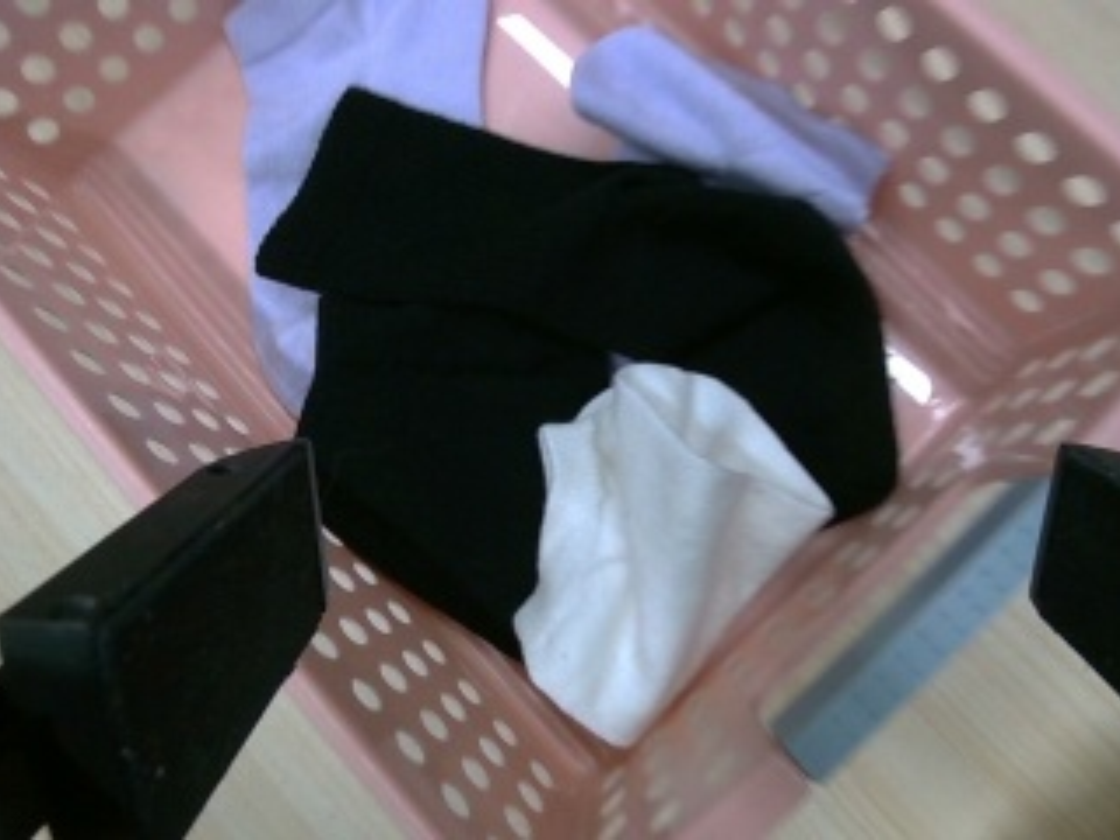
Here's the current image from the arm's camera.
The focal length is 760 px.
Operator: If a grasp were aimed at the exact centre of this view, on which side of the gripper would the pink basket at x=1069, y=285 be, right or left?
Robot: right
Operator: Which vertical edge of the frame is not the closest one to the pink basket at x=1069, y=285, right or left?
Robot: left
